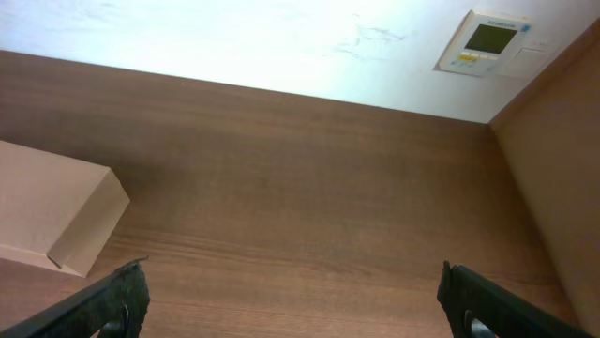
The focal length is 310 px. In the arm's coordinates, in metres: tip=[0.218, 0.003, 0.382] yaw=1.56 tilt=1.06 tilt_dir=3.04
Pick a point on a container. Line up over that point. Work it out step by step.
Container: at (47, 211)
Where the gripper would land: below the image
Error right in the image ~ -0.273 m
Error up in the image ~ 0.150 m
Image right, in the arm's axes = (cos(yaw), sin(yaw)) = (cos(1.56), sin(1.56)) = (0.011, 1.000)
Image up, in the arm's axes = (-sin(yaw), cos(yaw)) = (-1.000, 0.011)
Move = error right * image right + error up * image up = -0.273 * (0.011, 1.000) + 0.150 * (-1.000, 0.011) = (-0.153, -0.271) m
New position = tip + move = (0.218, 0.003) + (-0.153, -0.271) = (0.065, -0.268) m
Length of the move = sqrt((-0.153)**2 + (-0.271)**2) = 0.311 m
Lined up to begin with (within 0.02 m)? 0.311 >= 0.02, so no
